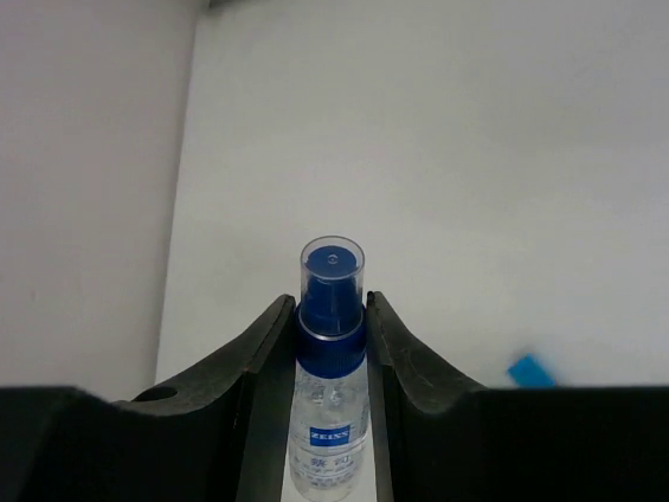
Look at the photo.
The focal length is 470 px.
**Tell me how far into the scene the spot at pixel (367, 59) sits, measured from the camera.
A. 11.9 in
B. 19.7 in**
B

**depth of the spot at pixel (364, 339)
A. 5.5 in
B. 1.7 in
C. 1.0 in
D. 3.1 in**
A

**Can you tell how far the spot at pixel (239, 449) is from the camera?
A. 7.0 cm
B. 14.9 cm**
A

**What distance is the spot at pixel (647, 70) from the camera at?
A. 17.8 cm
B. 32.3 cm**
B

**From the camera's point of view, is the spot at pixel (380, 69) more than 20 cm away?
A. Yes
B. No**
A

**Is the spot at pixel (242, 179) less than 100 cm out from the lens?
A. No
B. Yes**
B

